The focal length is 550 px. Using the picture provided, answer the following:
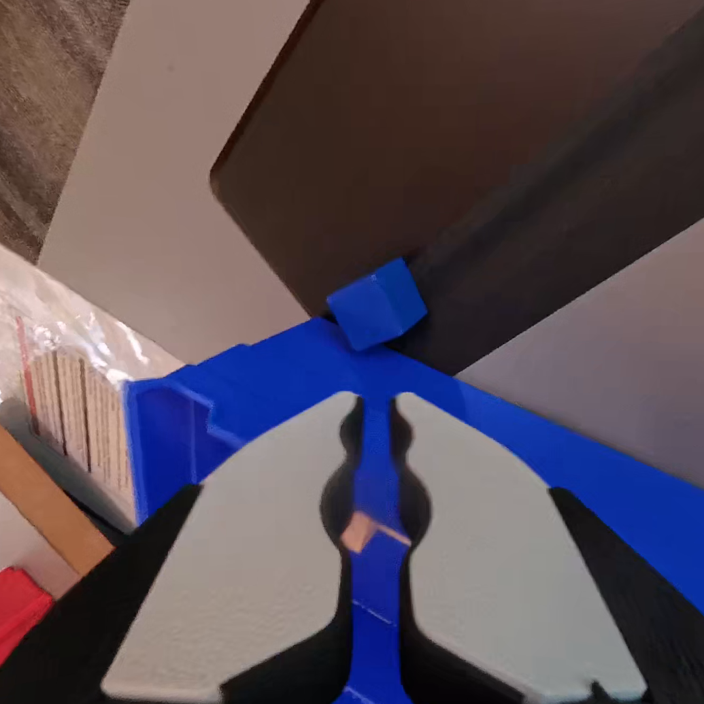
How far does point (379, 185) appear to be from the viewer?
8.81 inches

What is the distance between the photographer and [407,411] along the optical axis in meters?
0.115

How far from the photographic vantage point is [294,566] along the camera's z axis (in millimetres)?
76

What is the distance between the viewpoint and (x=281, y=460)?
0.101 m

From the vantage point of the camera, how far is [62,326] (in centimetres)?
37.3
